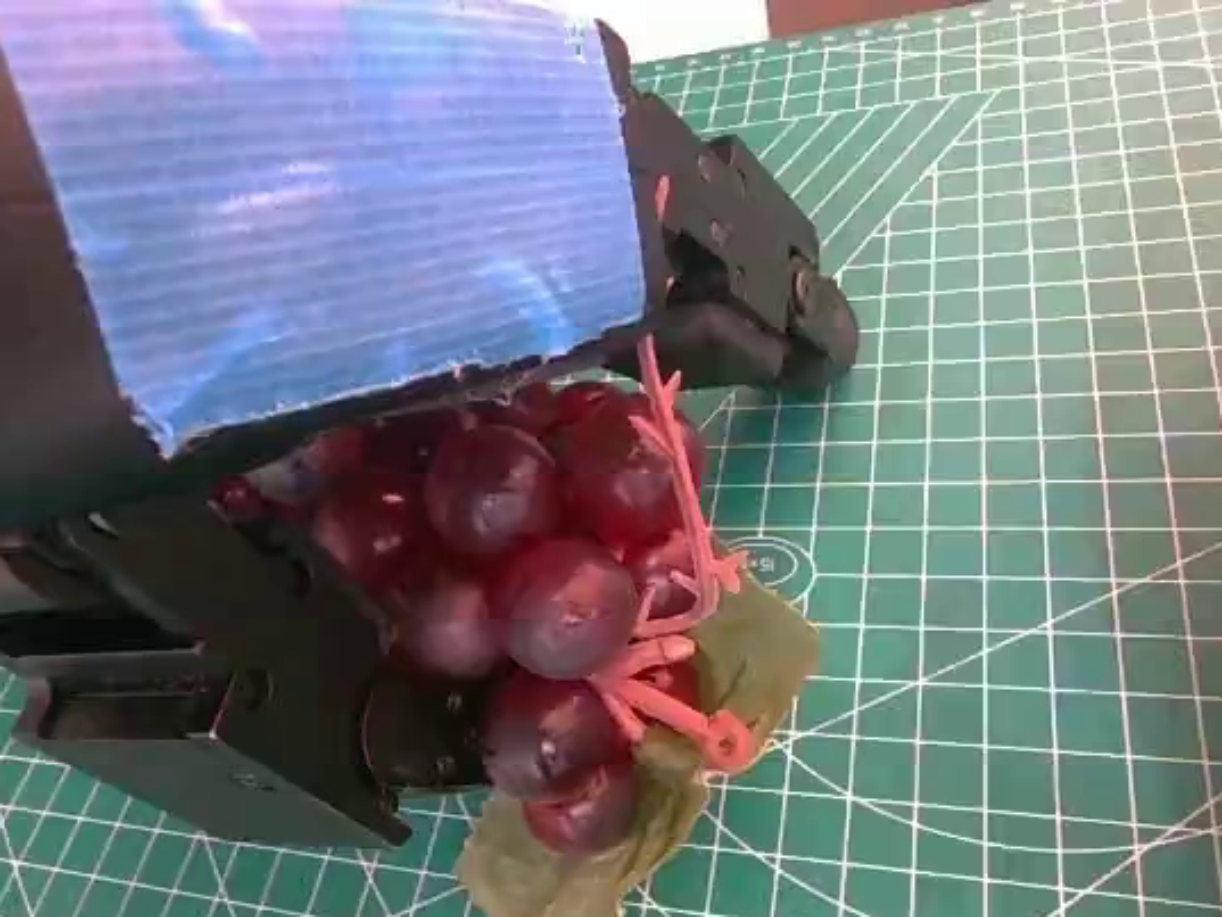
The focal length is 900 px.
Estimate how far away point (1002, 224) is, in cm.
19.2
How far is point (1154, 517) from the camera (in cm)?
14.6
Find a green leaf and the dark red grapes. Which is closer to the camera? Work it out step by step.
Green leaf: at (567, 913), depth: about 12.0 cm
Dark red grapes: at (531, 579), depth: about 9.7 cm
Depths: 9.7 < 12.0
Closer: dark red grapes
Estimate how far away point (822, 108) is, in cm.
23.2
